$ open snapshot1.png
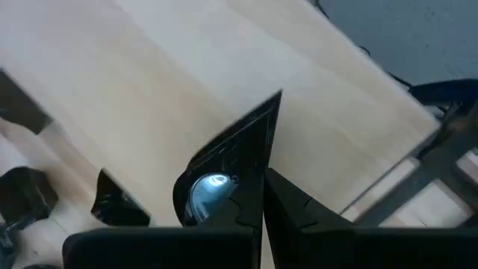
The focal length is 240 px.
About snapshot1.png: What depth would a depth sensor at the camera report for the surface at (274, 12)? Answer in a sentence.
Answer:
The surface at (274, 12) lies at roughly 16.7 cm from the camera.
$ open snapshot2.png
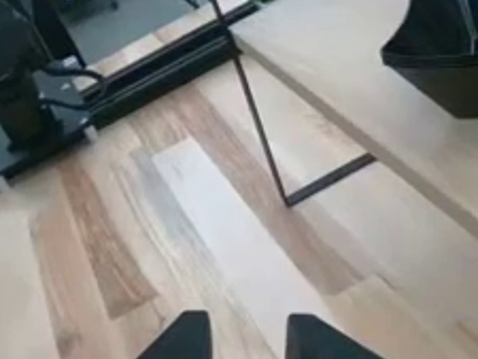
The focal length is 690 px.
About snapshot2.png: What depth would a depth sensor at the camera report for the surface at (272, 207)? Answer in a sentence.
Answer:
The surface at (272, 207) lies at roughly 54.3 cm from the camera.
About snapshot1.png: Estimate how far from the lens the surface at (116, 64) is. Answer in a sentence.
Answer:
The distance between the camera and the surface at (116, 64) comes out to 19.1 cm.
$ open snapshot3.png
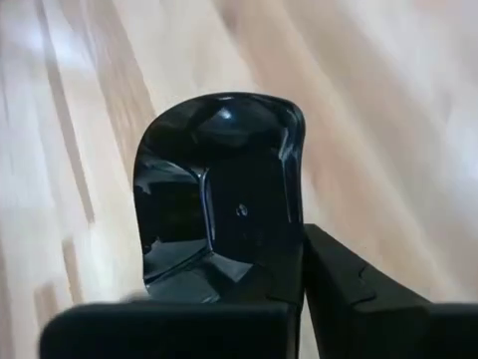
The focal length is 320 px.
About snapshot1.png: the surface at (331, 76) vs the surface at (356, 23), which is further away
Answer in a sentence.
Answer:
Comparing the surface at (356, 23) and the surface at (331, 76), the more distant object is the surface at (356, 23).
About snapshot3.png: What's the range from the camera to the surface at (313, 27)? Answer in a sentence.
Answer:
Along the camera's viewing axis, the surface at (313, 27) is 22.4 cm out.
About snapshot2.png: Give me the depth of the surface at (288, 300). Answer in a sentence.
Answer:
The depth of the surface at (288, 300) is 45.8 cm.
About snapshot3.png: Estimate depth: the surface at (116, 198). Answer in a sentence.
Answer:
The camera sees the surface at (116, 198) at a depth of 27.9 cm.
